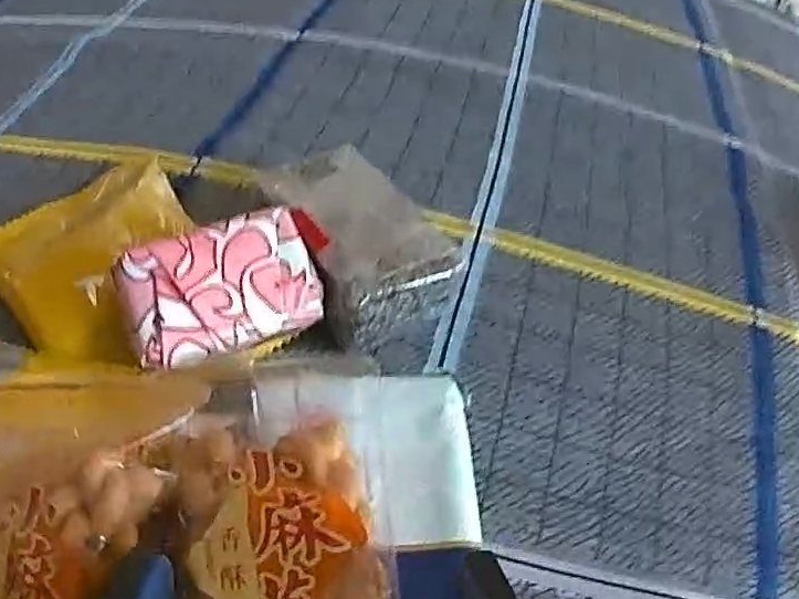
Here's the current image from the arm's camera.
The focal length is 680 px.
Carrying the pink patterned packet located at (223, 289) to the yellow packet located at (91, 261) means a horizontal move to the left in the frame.
The direction the blue plaid cloth located at (654, 239) must move sideways to be horizontally centred in the image is left.
